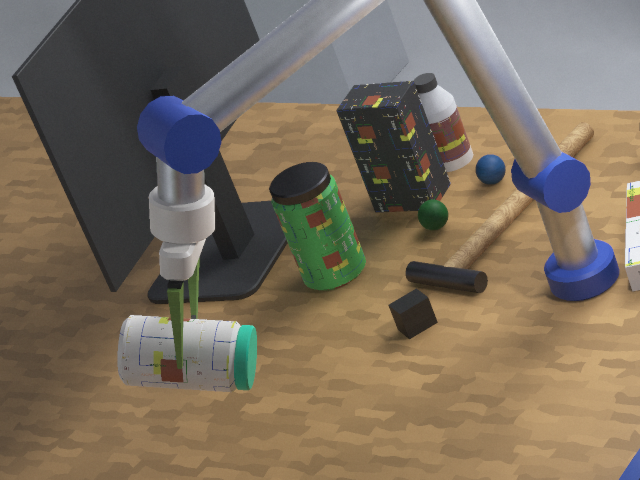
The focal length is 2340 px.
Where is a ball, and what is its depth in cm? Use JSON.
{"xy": [433, 215], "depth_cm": 301.0}
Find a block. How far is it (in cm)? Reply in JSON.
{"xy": [413, 313], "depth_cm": 283.4}
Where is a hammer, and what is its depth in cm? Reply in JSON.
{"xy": [486, 234], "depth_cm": 294.5}
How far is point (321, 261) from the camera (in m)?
2.969
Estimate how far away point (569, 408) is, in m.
2.622
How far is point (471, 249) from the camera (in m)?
2.926
